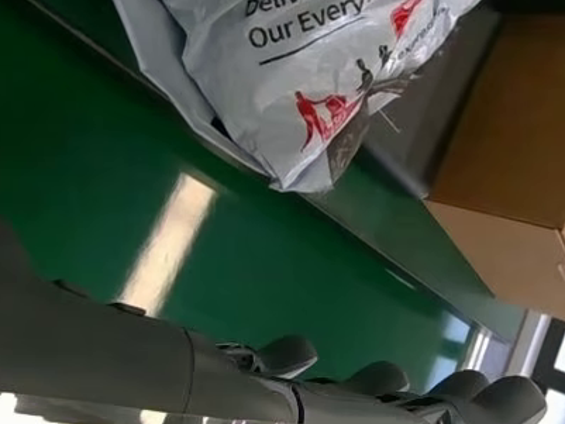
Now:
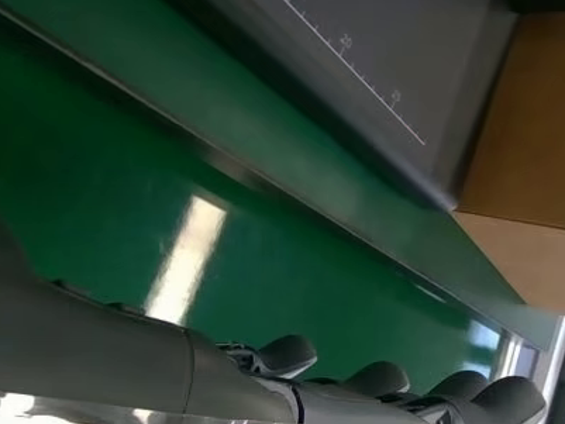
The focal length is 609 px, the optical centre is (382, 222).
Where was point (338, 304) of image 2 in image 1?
[310, 282]
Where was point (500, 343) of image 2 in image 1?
[469, 335]
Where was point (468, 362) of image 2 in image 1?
[439, 355]
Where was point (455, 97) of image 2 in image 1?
[433, 91]
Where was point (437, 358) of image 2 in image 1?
[411, 350]
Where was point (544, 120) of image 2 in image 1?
[519, 119]
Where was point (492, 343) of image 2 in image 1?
[462, 334]
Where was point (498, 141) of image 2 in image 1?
[473, 136]
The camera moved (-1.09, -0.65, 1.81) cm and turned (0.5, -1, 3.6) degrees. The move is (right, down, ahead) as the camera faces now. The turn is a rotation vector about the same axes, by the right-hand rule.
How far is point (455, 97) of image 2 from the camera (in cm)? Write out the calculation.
Same point in image 1: (433, 91)
Lens distortion: small
Without the rotation = (433, 91) rotated by (-0.5, 1, -3.6) degrees = (435, 93)
Disparity in x = 435 - 455 = -20 px
Pixels from centre = 435 - 382 = 53 px
Depth = (focal length · move right - pixels from centre · move ahead) / disparity = (609 · (-1.09) - 53 · 1.81) / (-20) = (-663.81 - 95.93) / (-20) = -759.74 / (-20) = 38.0 cm
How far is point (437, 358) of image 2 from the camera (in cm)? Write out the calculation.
Same point in image 1: (411, 350)
Lens distortion: small
Without the rotation = (411, 350) rotated by (-0.5, 1, -3.6) degrees = (430, 353)
Disparity in x = 430 - 437 = -7 px, too small to triangulate
Depth by eye ≈ 53.2 cm
